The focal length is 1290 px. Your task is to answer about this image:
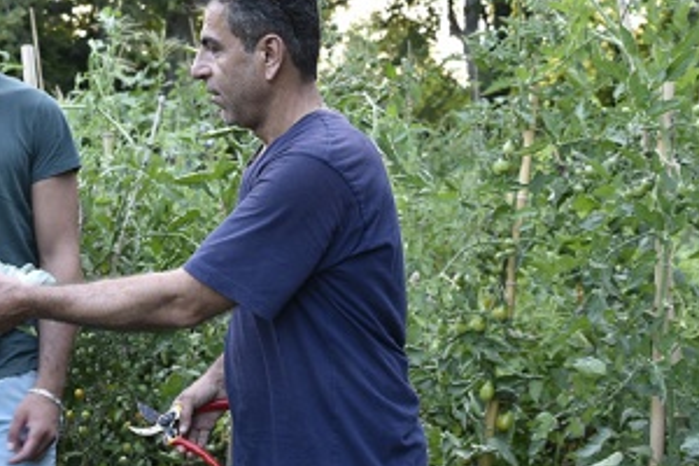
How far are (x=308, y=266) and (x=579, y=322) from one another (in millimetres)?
927

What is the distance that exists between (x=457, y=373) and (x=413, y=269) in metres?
0.29

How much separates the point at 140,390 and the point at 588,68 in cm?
140

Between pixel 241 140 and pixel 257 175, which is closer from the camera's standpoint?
pixel 257 175

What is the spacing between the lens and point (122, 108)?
3832 millimetres

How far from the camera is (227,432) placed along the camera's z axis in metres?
3.70

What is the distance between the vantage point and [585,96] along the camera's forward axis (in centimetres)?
284

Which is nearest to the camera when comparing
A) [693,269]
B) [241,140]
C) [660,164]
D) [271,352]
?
[271,352]

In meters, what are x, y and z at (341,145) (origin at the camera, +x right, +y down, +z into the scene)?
(-0.01, -0.15, 2.19)

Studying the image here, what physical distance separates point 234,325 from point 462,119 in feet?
3.45

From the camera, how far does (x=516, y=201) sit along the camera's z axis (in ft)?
10.7

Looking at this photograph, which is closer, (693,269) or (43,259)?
(43,259)

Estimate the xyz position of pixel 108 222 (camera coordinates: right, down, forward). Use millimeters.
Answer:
(-633, -26, 3348)

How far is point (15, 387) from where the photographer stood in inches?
108

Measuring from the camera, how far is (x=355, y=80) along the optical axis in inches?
132

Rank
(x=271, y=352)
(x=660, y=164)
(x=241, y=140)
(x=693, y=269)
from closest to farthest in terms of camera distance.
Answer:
(x=271, y=352) → (x=660, y=164) → (x=241, y=140) → (x=693, y=269)

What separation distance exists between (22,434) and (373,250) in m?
0.93

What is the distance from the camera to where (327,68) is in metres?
3.41

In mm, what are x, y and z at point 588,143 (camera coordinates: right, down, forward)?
(522, -199, 2870)

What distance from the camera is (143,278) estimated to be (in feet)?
7.40

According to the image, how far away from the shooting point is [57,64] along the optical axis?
20.7 metres

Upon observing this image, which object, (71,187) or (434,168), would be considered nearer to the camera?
(71,187)

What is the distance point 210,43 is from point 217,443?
67.6 inches
